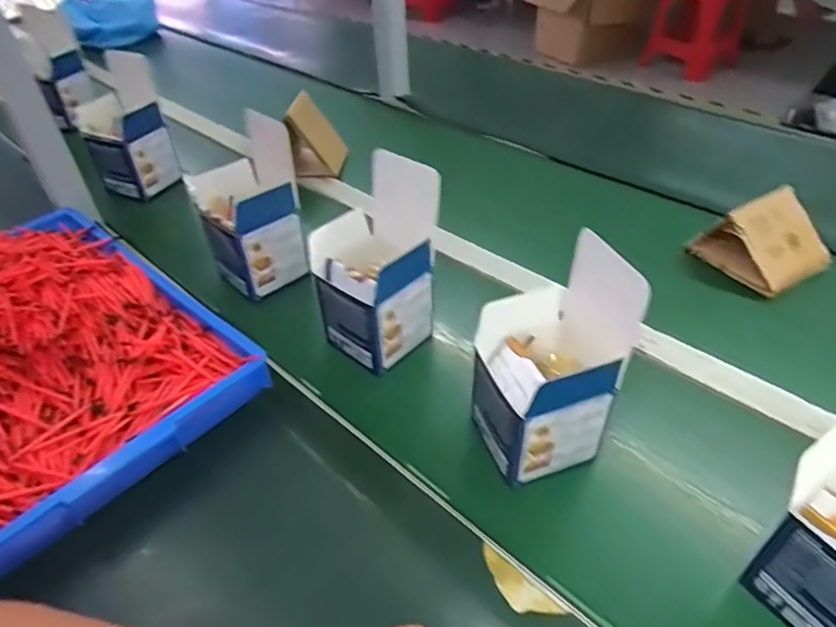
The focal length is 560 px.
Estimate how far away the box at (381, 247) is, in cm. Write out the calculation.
Endpoints: (382, 149), (369, 370)
Actual span ≈ 21.4 cm
Span in pixels = sqrt((382 - 369)^2 + (370 - 149)^2) = 221 px
Distance from the camera = focal length * actual span / span in pixels = 560 * 21.4 / 221 = 54.2 cm
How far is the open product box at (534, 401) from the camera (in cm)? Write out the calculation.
Endpoints: (594, 233), (507, 481)
Actual span ≈ 20.2 cm
Span in pixels = sqrt((594 - 507)^2 + (481 - 233)^2) = 263 px
Distance from the camera = focal length * actual span / span in pixels = 560 * 20.2 / 263 = 43.0 cm
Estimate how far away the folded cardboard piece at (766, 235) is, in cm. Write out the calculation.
Endpoints: (686, 250), (793, 189)
Actual span ≈ 13.9 cm
Span in pixels = sqrt((793 - 686)^2 + (250 - 189)^2) = 123 px
Distance from the camera = focal length * actual span / span in pixels = 560 * 13.9 / 123 = 63.3 cm
